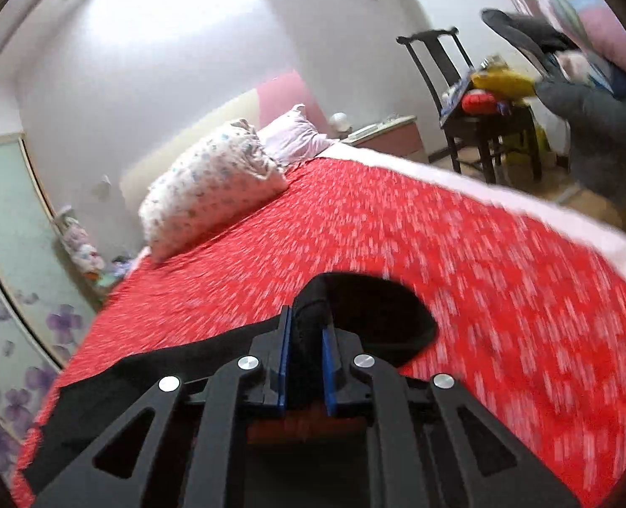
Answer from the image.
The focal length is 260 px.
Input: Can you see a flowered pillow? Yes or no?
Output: Yes.
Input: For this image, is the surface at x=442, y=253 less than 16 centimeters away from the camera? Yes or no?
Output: No.
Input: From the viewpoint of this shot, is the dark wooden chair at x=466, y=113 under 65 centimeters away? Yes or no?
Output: No.
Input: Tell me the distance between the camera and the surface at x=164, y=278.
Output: Somewhere near 84.7 centimeters.
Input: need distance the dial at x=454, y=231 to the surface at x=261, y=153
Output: I'd need a view that shows the dial, and this one doesn't.
